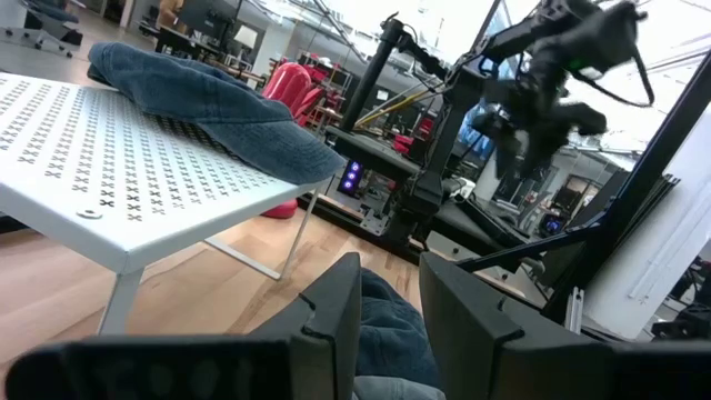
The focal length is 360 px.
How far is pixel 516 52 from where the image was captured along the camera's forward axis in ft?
1.912

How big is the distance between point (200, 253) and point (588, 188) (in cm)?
308.6

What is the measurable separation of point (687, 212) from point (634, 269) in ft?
1.175

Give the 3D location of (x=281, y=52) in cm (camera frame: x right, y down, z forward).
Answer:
(-72.8, -141.9, 339.5)

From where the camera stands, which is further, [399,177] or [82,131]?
[399,177]

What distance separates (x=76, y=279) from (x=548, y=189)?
3188 millimetres

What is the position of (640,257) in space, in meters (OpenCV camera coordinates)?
(1.456, 0.282, 1.837)

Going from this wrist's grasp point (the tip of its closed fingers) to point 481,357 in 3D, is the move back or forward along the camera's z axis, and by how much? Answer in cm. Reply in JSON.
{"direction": "back", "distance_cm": 4.5}

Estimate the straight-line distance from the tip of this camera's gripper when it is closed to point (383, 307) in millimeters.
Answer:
334

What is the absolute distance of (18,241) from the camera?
366 millimetres

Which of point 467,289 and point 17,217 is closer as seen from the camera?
point 467,289

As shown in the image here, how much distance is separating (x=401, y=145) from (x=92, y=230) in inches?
41.98

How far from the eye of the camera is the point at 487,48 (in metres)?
0.640

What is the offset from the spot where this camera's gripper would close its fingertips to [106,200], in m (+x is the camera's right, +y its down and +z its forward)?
(-0.142, -0.020, 0.077)

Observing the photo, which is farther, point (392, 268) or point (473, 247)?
point (473, 247)

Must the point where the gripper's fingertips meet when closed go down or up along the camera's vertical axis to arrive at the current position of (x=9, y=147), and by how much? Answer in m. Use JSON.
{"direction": "up", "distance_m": 0.049}

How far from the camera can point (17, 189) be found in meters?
0.165

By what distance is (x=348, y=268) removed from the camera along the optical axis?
9.2 centimetres

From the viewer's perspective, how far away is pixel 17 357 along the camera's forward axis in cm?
26.0

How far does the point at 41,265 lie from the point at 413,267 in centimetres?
57.6

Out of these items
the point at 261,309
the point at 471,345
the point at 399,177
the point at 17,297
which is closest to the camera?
the point at 471,345

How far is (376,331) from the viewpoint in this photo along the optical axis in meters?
0.387

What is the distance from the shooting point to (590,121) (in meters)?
0.446

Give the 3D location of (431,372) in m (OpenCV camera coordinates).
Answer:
(0.079, 0.185, 0.388)

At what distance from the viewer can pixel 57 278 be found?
0.344 meters

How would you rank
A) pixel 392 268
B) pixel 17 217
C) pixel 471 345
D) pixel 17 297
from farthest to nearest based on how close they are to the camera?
pixel 392 268 → pixel 17 297 → pixel 17 217 → pixel 471 345

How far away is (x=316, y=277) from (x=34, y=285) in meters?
0.320
